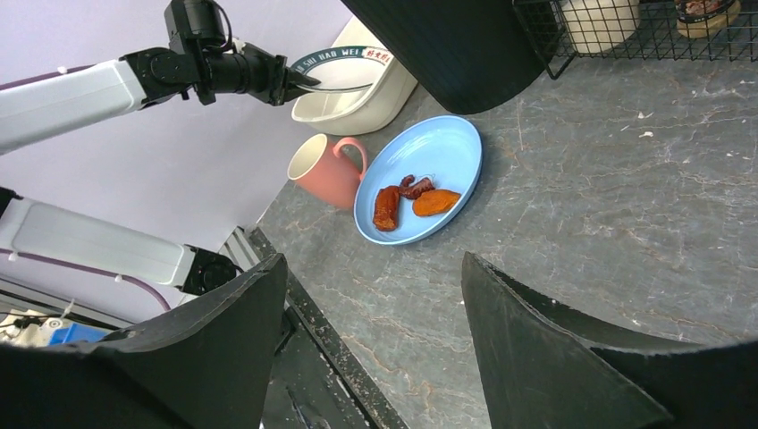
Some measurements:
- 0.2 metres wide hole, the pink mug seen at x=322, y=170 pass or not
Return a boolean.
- True
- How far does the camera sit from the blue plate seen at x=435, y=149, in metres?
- Roughly 0.536 metres.
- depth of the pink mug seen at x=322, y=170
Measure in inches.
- Roughly 21.2 inches.
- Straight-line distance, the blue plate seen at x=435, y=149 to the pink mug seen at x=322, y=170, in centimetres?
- Roughly 16.0 centimetres.
